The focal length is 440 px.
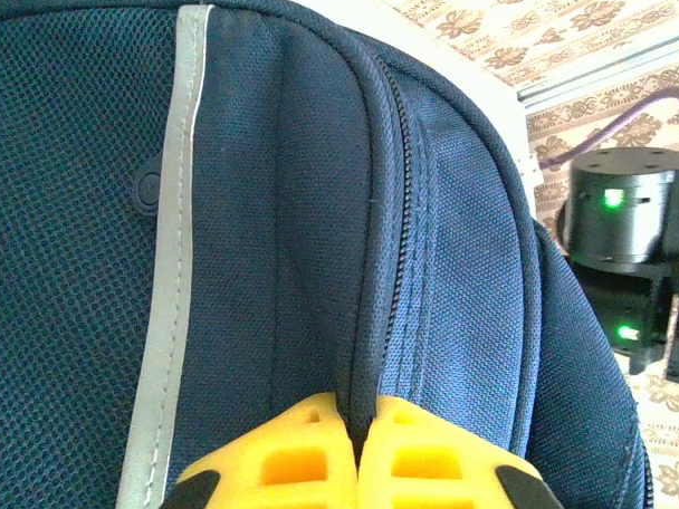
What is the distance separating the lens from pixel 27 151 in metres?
0.118

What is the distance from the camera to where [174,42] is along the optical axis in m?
0.124

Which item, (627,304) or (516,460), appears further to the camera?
(627,304)

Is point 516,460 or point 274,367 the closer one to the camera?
point 516,460

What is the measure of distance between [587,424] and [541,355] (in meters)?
0.020

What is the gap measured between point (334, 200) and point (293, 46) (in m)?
0.046

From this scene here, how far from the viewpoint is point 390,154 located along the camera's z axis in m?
0.091

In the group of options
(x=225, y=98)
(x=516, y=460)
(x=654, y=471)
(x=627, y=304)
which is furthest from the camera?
(x=654, y=471)

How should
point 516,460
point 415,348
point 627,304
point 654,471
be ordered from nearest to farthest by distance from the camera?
point 516,460
point 415,348
point 627,304
point 654,471

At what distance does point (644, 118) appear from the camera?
2.292 feet

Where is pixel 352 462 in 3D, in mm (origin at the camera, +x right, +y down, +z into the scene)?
(2, 31, 65)

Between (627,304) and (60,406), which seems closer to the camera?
(60,406)

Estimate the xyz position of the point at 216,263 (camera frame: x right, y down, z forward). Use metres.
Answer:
(-0.033, 0.003, 0.116)

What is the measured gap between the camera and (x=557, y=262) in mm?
120

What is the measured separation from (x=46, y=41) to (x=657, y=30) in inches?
32.76

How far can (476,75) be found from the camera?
0.699m

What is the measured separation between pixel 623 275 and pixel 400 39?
1.385ft

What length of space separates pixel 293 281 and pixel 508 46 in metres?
0.713

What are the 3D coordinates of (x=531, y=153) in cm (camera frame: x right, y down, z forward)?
(37.5, -19.8, 84.0)

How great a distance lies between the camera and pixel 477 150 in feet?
0.369

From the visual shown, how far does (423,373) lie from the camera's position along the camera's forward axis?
9.3cm

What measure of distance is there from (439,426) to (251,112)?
0.091 meters

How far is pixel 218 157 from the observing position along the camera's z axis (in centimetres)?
11.8
